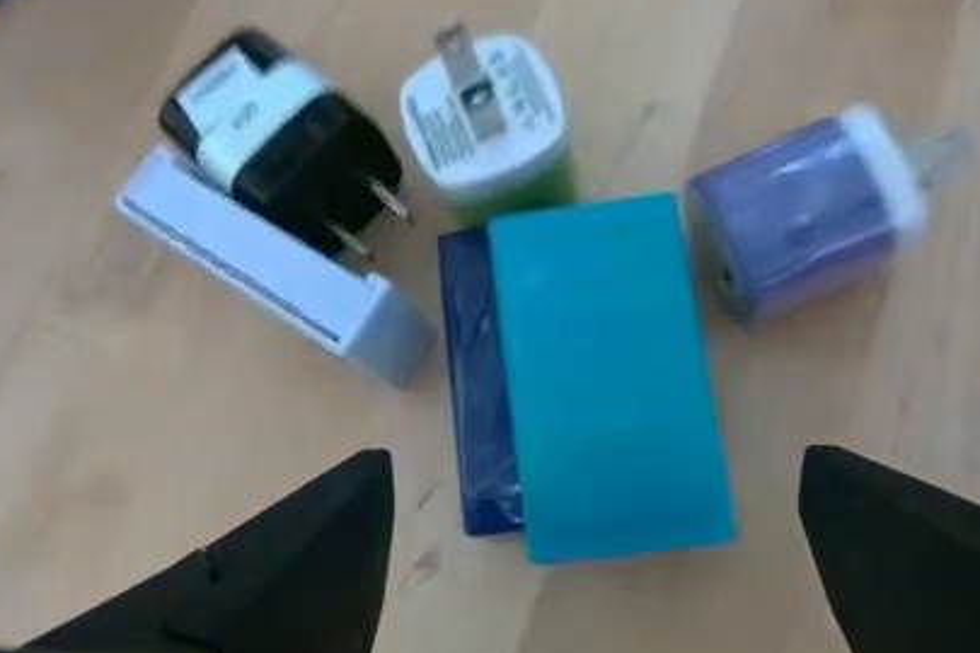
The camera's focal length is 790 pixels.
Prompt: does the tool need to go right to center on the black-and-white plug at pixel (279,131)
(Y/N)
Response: N

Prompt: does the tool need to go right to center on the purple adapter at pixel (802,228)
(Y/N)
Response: Y

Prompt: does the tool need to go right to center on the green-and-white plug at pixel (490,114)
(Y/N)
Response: N

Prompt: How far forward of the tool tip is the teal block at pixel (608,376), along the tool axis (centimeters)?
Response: Close to 2.9 centimeters.

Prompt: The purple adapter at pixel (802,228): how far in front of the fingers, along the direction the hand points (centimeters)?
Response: Something like 4.1 centimeters.

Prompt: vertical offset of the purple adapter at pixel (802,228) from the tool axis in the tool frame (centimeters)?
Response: The up/down move of the end effector in its own frame that lines it up with the purple adapter at pixel (802,228) is 2.6 centimeters up.

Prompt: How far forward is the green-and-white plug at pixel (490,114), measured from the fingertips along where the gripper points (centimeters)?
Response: Roughly 5.5 centimeters.

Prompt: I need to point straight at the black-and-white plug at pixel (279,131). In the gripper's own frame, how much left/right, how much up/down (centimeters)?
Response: It's 5.9 centimeters to the left and 4.1 centimeters up in the gripper's frame.

